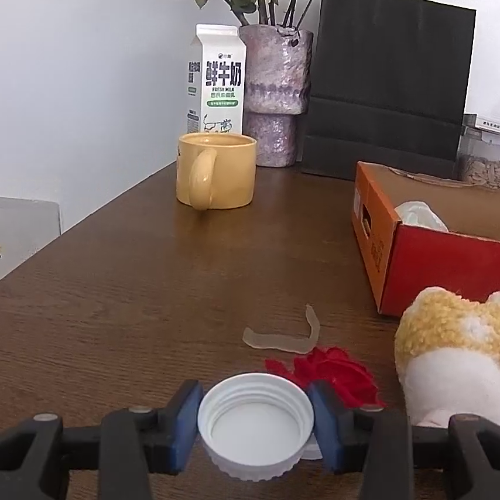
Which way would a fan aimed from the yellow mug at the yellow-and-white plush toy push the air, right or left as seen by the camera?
Right
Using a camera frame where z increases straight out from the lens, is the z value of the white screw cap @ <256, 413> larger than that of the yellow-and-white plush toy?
No
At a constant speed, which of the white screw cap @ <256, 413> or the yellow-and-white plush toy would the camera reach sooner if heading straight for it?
The white screw cap
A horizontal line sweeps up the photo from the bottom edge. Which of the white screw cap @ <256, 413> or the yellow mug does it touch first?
The white screw cap
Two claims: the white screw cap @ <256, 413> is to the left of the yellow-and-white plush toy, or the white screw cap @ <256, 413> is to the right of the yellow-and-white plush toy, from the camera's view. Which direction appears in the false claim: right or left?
Right
